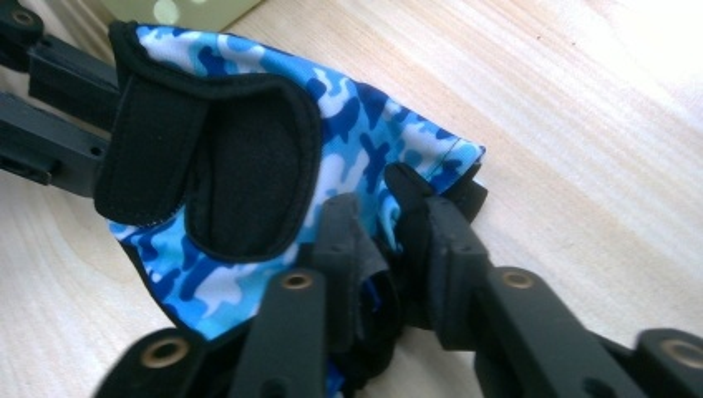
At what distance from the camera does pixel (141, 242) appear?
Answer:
The camera is 0.105m from pixel (141, 242).
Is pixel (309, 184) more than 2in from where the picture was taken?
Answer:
Yep.
